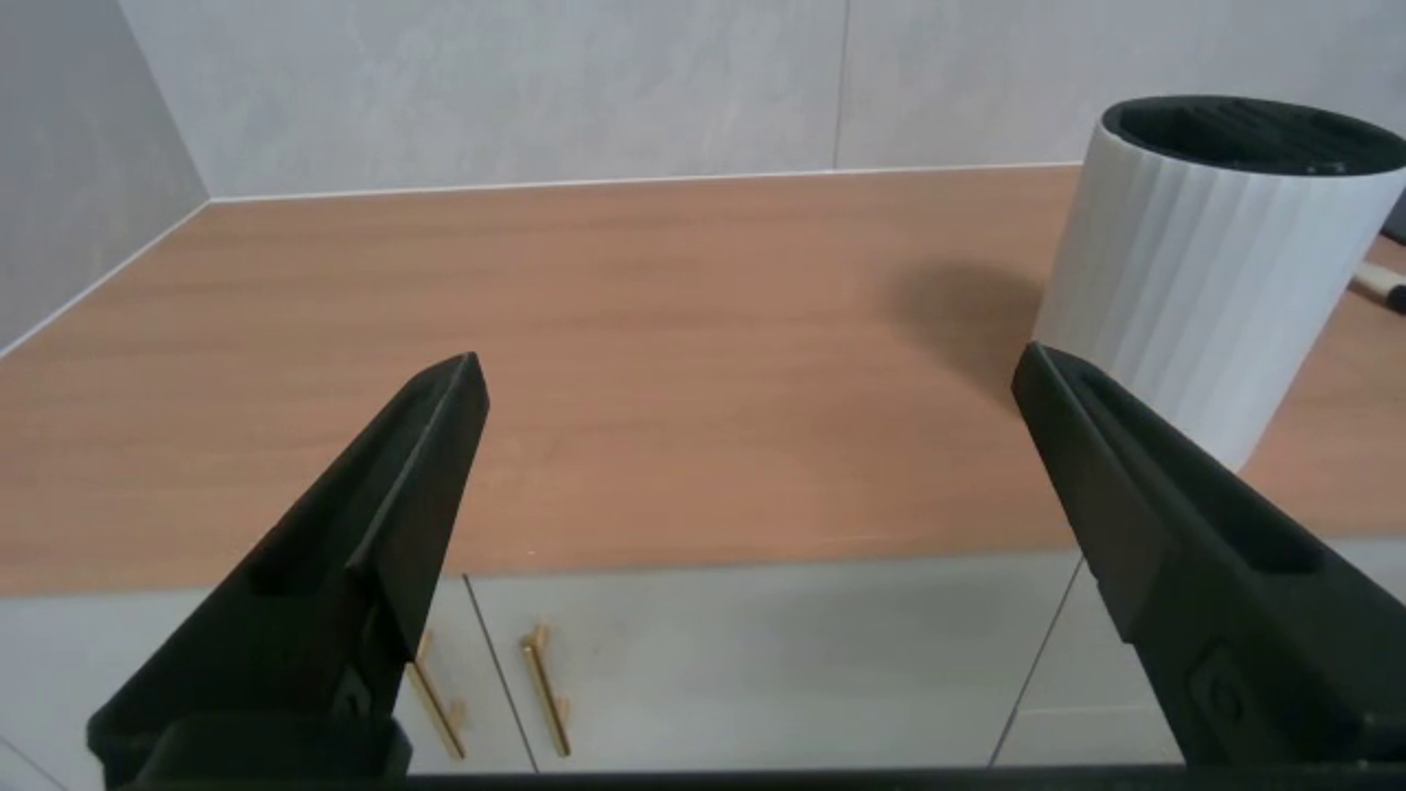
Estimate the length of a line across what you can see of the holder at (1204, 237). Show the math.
Real size ≈ 15.4 cm
Opposite edges: (1084, 168), (1331, 311)
Apparent size = sqrt((1331 - 1084)^2 + (311 - 168)^2) = 285 px
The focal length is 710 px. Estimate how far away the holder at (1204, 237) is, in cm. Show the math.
Depth = focal length * real size / apparent size = 710 * 15.4 / 285 = 38.4 cm
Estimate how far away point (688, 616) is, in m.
0.477
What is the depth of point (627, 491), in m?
0.465
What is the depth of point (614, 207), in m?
0.835
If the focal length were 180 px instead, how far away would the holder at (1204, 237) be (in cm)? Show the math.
Depth = focal length * real size / apparent size = 180 * 15.4 / 285 = 9.7 cm
